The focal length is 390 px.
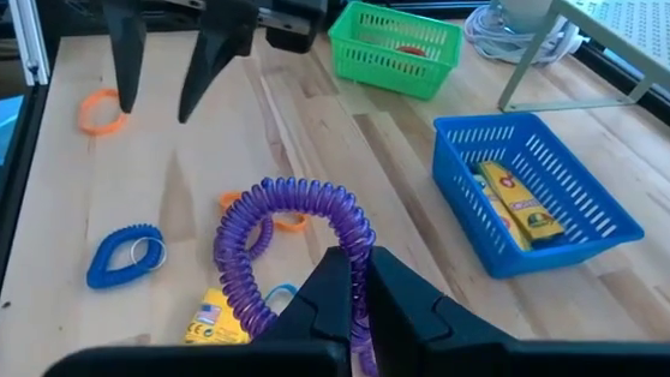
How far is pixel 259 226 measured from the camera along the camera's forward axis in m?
0.320

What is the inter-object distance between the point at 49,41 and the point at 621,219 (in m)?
0.632

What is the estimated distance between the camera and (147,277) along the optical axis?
280mm

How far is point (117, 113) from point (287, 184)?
365 mm

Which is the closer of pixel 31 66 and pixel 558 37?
pixel 31 66

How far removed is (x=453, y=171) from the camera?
1.121 ft

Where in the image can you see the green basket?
(396, 45)

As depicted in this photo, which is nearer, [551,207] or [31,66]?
[551,207]

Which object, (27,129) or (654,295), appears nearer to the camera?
(654,295)

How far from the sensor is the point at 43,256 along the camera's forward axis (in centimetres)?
28.1

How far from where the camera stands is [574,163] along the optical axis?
0.345m

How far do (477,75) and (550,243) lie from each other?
288mm

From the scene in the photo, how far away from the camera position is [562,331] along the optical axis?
293 millimetres

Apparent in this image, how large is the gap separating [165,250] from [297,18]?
194mm

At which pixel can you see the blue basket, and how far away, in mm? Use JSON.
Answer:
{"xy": [540, 207], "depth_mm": 353}

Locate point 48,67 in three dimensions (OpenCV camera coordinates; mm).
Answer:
(-323, -136, 429)

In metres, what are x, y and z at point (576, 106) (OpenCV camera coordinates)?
(0.318, -0.108, 0.518)

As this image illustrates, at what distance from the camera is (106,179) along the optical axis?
0.338m

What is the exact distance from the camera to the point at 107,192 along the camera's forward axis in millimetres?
328
